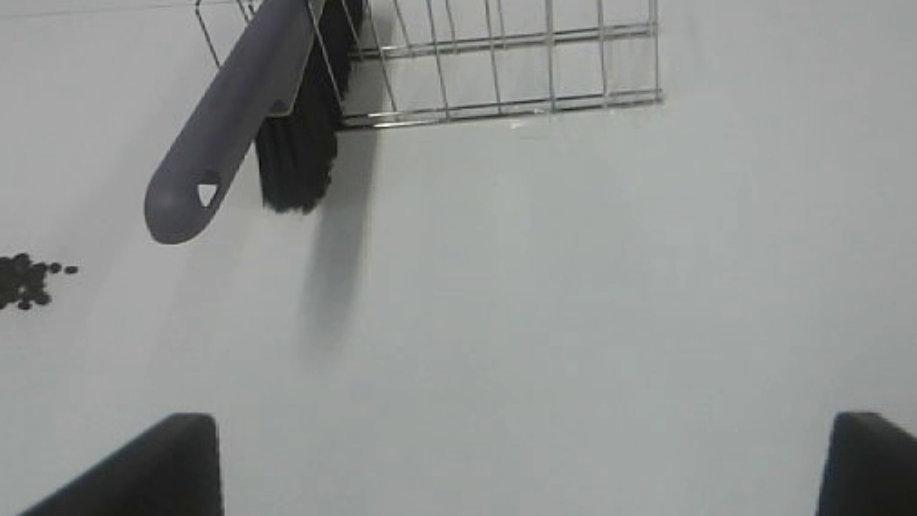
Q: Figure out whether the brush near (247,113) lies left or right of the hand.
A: I'm going with left.
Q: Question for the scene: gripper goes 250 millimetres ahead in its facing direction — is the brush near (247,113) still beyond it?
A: yes
